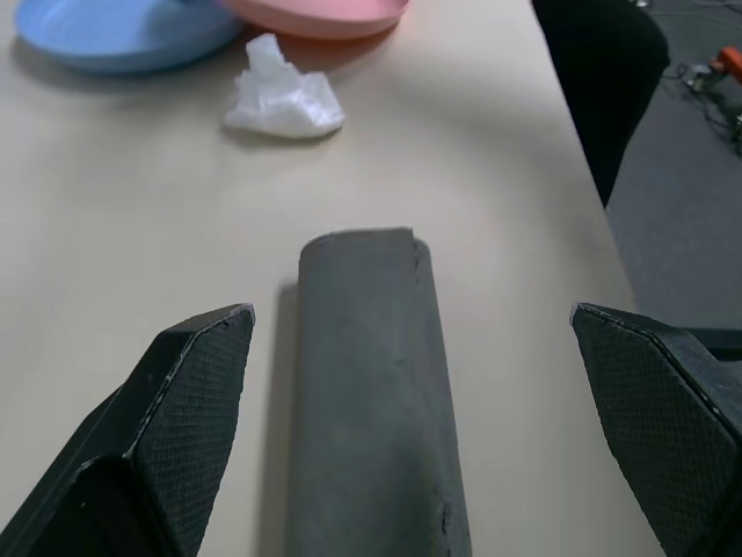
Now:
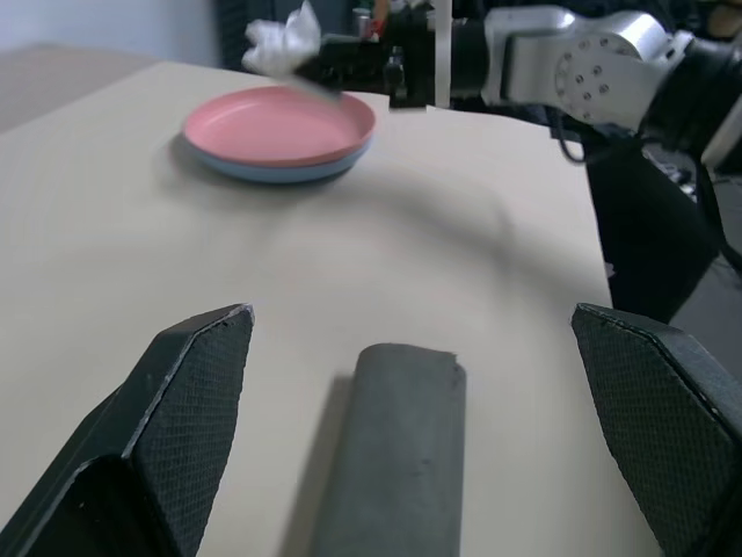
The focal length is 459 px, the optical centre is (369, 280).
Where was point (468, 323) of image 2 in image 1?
[421, 188]
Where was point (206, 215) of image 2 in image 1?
[85, 130]
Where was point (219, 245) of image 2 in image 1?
[109, 163]
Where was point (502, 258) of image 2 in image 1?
[446, 105]
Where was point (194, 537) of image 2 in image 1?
on the gripper
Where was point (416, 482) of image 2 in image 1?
[393, 387]
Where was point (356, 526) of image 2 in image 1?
[333, 454]
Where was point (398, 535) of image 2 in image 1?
[383, 453]
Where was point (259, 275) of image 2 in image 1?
[165, 189]
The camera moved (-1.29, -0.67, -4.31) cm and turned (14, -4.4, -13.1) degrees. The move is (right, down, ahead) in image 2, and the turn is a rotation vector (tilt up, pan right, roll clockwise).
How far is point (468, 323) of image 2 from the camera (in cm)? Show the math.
Match in image 1: (421, 188)
Lens distortion: small
Corrected for the turn = (421, 188) rotated by (-14, 4.4, 13.1) degrees = (463, 318)
Shift in x = 463 - 468 = -5 px, too small to triangulate
Depth ≈ 31.3 cm
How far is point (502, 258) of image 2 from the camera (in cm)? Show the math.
Match in image 1: (446, 105)
Lens distortion: small
Corrected for the turn = (446, 105) rotated by (-14, 4.4, 13.1) degrees = (501, 246)
Shift in y = 246 - 258 = -12 px
Pixels from centre = 246 - 280 = -34 px
Depth = (focal length * move down - pixels from centre * move ahead) / shift = (459 * (-0.67) - (-34) * (-4.31)) / (-12) = (-307.53 - 146.54) / (-12) = -454.07 / (-12) = 37.8 cm
